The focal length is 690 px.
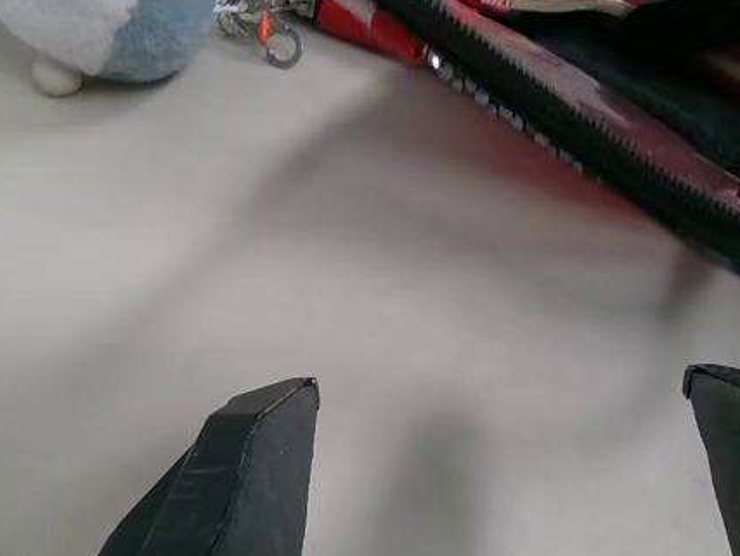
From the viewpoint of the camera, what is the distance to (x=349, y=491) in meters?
0.134

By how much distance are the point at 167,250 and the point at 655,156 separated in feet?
0.383

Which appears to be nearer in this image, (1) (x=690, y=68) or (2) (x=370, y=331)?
(2) (x=370, y=331)

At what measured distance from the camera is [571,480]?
0.141 m

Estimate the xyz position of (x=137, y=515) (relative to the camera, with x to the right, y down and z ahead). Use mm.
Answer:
(-23, 23, 68)

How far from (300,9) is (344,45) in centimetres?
1.8

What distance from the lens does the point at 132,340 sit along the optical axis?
0.499ft

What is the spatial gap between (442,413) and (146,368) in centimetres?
6.4

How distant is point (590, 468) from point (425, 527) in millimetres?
40

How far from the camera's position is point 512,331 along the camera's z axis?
6.58 inches

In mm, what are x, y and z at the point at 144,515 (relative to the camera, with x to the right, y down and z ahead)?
(-22, 23, 67)

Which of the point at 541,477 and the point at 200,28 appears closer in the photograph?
the point at 541,477

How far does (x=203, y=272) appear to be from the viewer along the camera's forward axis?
6.61 inches

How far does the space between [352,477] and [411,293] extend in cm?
5.2

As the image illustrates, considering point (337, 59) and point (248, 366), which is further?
point (337, 59)

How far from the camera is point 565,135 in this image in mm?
138

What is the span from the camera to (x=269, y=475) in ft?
0.258

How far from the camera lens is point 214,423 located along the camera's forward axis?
0.262 ft

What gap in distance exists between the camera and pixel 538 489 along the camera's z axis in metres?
0.139

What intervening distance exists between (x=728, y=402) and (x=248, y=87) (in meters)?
0.173

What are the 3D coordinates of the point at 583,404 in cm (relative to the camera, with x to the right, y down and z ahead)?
(5.0, 3.0, 15.5)
